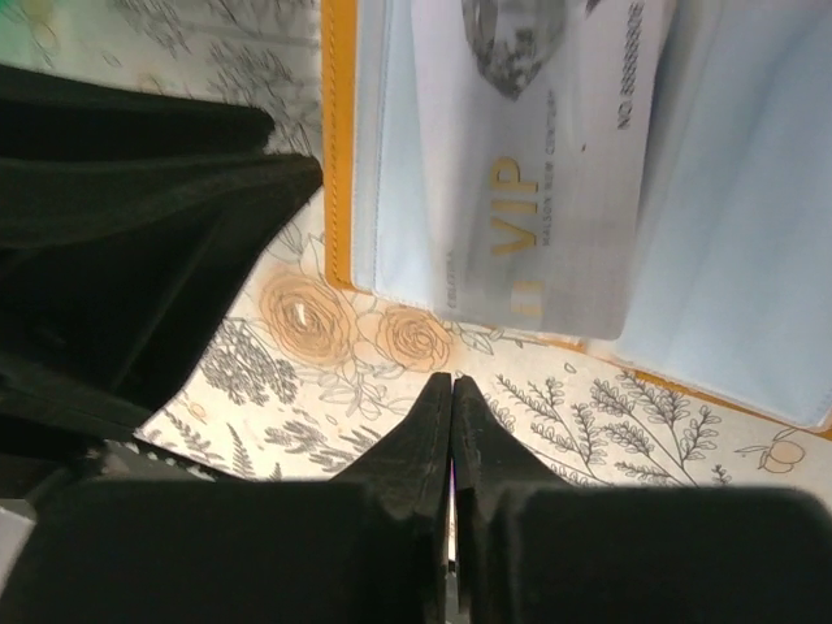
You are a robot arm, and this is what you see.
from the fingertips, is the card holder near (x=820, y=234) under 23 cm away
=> Yep
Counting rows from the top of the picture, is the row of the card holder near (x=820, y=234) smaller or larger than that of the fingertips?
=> Smaller
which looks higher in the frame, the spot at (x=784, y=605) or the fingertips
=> The fingertips
